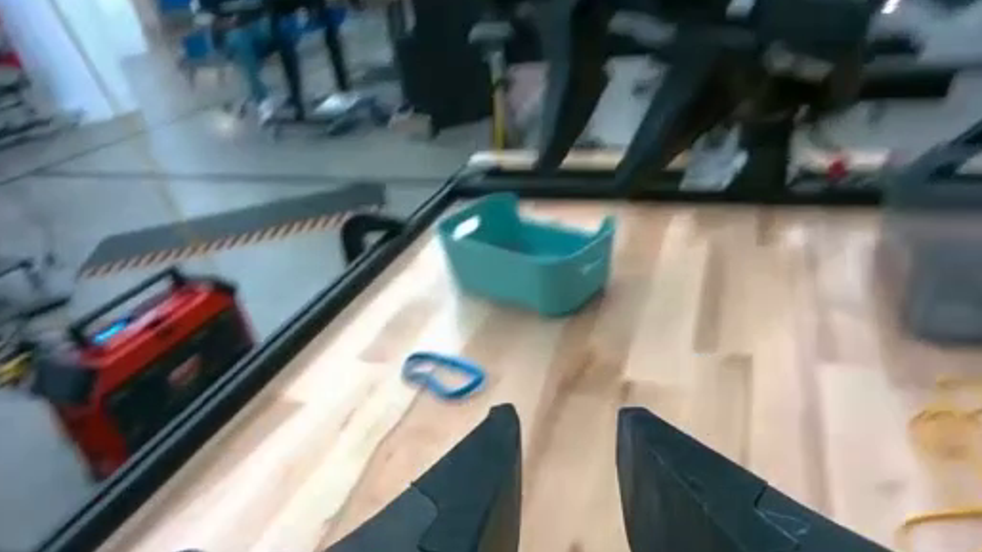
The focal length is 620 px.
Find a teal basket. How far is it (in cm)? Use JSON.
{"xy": [528, 262], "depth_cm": 49.2}
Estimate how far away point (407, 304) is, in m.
0.574
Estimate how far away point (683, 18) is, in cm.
26.8
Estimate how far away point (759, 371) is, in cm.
43.8
